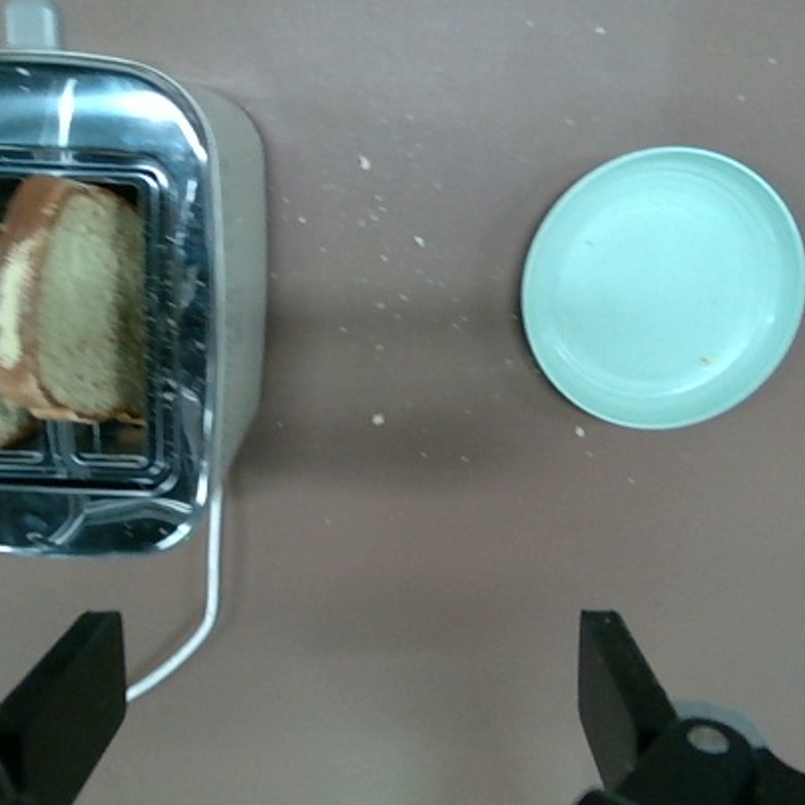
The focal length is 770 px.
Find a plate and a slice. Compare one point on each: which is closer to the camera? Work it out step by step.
Plate: at (664, 281), depth ≈ 55.2 cm
Slice: at (70, 271), depth ≈ 33.0 cm
Comparison: 33.0 < 55.2
Answer: slice
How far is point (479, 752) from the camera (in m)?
0.643
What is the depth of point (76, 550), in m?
0.392
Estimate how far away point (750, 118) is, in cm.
53.3
